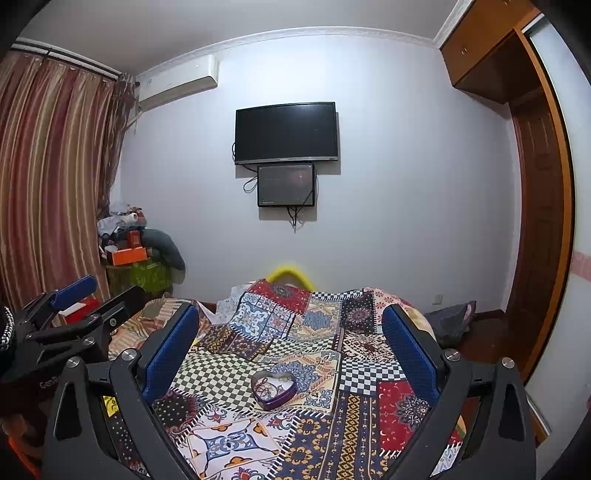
Operator: In terms of distance to the camera, which is greater: pixel x=187, y=415 or pixel x=230, y=185? Tell me briefly.
Robot: Of pixel x=187, y=415 and pixel x=230, y=185, the more remote from the camera is pixel x=230, y=185.
Operator: Give me the depth of the cluttered stand near x=129, y=251. Answer in metres. Tell me briefly.
Robot: From the viewpoint of this photo, the cluttered stand near x=129, y=251 is 1.34m away.
Operator: How far apart are pixel x=187, y=415 and the cluttered stand near x=129, y=251 in real space, point to point? Answer in metres. Tell me briefly.
Robot: Between pixel x=187, y=415 and the cluttered stand near x=129, y=251, the distance is 1.40m.
Operator: Given pixel x=360, y=257 and pixel x=349, y=338, return the one farther from the camera. Tell me briefly.
Robot: Between pixel x=360, y=257 and pixel x=349, y=338, the one lying at greater depth is pixel x=360, y=257.
Operator: In this picture, how far from the camera is pixel x=112, y=162? Answer in metres. Tell me briefly.
Robot: Pixel x=112, y=162 has a depth from the camera of 1.63m.
